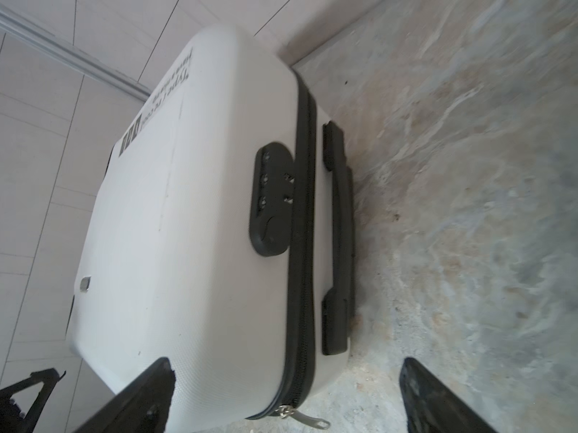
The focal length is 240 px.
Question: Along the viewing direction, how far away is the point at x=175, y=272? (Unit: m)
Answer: 0.157

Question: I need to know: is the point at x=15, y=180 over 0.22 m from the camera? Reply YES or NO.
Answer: YES.

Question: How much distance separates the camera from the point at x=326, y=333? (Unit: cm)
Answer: 18.3

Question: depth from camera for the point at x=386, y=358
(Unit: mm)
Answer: 240

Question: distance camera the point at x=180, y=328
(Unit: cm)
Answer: 14.3

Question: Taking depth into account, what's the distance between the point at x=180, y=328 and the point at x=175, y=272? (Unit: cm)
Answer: 3.3

